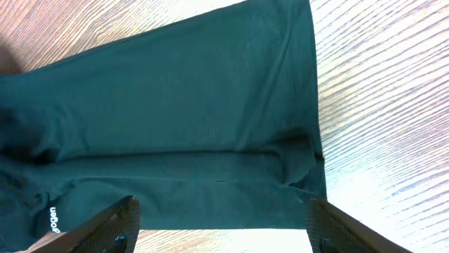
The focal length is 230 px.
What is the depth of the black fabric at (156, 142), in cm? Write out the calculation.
True size ≈ 28.5 cm
Endpoints: (148, 32), (163, 228)
Apparent size = √((163 - 148)² + (228 - 32)²) = 197 px
Distance = focal length × true size / apparent size = 230 × 28.5 / 197 = 33.3 cm
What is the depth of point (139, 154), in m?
0.336
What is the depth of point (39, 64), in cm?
34.8
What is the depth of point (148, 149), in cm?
33.2
